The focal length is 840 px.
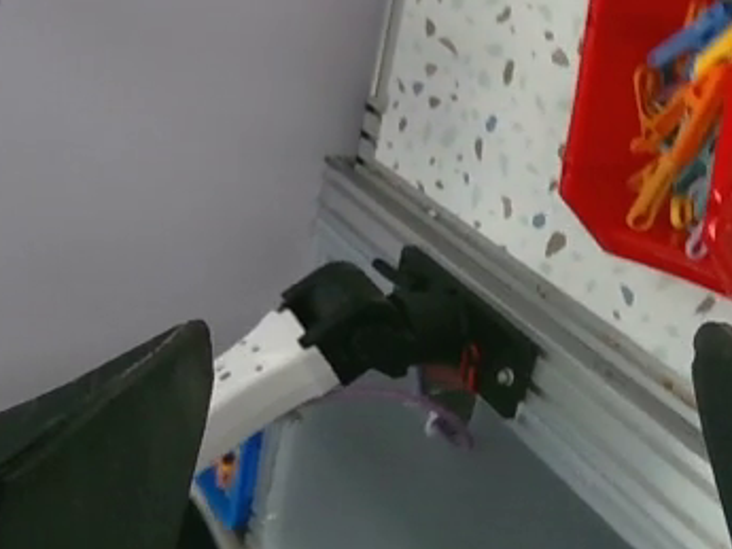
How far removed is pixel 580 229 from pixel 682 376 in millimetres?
132

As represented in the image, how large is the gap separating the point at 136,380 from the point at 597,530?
539 mm

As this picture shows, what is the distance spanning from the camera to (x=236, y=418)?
2.033 ft

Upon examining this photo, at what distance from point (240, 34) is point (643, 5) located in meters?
0.462

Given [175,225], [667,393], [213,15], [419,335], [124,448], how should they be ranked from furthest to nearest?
[175,225] → [213,15] → [419,335] → [667,393] → [124,448]

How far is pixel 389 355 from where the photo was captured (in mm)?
652

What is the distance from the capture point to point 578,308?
0.602 metres

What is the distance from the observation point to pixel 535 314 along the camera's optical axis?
2.086 feet

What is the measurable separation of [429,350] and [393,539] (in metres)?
0.266

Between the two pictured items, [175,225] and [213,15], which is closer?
[213,15]

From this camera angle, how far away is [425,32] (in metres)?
0.761

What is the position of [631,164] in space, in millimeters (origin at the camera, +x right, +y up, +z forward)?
(165, 69, 503)

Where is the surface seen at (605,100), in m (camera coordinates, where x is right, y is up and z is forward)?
(0.143, 0.104, 0.483)

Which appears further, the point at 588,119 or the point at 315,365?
the point at 315,365

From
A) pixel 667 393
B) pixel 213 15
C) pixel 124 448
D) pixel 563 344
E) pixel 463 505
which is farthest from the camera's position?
pixel 213 15

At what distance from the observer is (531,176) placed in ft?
2.097

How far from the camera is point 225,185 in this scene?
35.09 inches

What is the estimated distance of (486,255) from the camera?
69.4 centimetres

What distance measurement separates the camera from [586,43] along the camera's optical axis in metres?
0.470

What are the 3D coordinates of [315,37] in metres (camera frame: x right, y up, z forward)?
(-0.051, 0.245, 0.858)

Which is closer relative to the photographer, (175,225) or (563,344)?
(563,344)

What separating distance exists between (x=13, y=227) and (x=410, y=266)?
0.372 meters

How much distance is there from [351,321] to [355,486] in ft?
1.124
